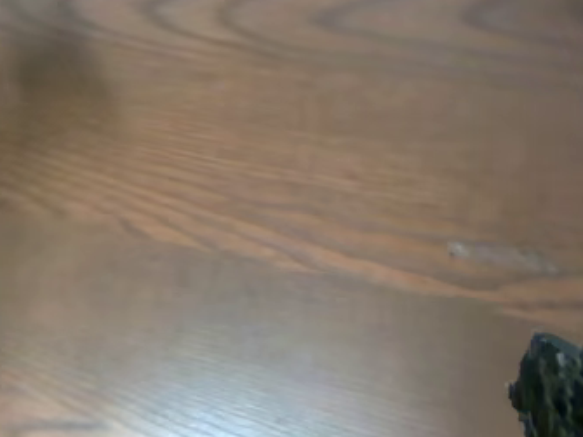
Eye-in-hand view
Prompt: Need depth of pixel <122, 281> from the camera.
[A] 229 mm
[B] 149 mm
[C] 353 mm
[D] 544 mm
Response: D

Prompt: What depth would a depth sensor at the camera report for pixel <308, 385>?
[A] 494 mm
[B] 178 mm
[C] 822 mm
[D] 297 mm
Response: A

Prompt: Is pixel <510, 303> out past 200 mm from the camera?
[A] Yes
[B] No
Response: A

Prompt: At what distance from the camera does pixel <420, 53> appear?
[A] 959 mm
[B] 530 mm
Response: B

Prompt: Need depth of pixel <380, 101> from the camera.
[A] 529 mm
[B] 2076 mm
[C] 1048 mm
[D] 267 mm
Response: A

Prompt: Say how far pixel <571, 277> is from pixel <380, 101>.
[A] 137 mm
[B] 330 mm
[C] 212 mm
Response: C

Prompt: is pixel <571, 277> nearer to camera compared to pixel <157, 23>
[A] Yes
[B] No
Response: A

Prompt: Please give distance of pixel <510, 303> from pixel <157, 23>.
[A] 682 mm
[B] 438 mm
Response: B

